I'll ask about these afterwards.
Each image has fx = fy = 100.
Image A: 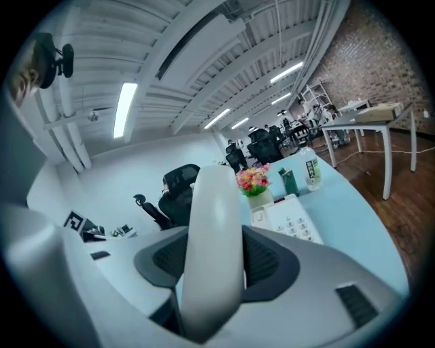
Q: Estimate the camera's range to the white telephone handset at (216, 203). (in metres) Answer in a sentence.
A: The distance between the lens and the white telephone handset at (216, 203) is 0.10 m.
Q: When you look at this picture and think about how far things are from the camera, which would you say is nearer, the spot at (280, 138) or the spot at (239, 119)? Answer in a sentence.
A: Looking at the spot at (280, 138) and the spot at (239, 119), the camera sits closer to the spot at (280, 138).
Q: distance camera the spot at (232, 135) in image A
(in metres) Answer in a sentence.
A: The spot at (232, 135) in image A appears at a camera distance of 4.97 m.
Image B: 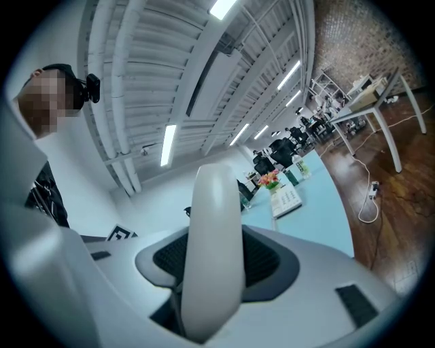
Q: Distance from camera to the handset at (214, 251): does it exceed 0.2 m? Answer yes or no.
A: No
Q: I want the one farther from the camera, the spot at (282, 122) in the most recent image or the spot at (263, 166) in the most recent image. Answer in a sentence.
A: Comparing how far the spot at (282, 122) in the most recent image and the spot at (263, 166) in the most recent image are from the camera, the farther is the spot at (282, 122) in the most recent image.
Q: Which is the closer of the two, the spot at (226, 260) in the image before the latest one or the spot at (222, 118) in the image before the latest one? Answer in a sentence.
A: Weighing the spot at (226, 260) in the image before the latest one against the spot at (222, 118) in the image before the latest one for camera distance, the nearer is the spot at (226, 260) in the image before the latest one.
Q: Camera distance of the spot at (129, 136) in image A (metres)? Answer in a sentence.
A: From the look of it, the spot at (129, 136) in image A is 2.04 m from the camera.
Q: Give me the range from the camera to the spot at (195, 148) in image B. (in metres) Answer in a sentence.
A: The spot at (195, 148) in image B sits 4.01 m from the camera.
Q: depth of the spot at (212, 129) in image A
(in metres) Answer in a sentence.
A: Relative to the camera, the spot at (212, 129) in image A sits at a depth of 4.67 m.
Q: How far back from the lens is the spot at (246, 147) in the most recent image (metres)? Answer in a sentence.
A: The spot at (246, 147) in the most recent image lies at roughly 5.08 m from the camera.
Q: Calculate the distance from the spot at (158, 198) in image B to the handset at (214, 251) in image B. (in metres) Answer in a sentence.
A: The straight-line distance between the spot at (158, 198) in image B and the handset at (214, 251) in image B is 3.15 m.
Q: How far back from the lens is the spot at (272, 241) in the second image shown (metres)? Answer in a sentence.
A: The distance between the lens and the spot at (272, 241) in the second image shown is 0.06 m.
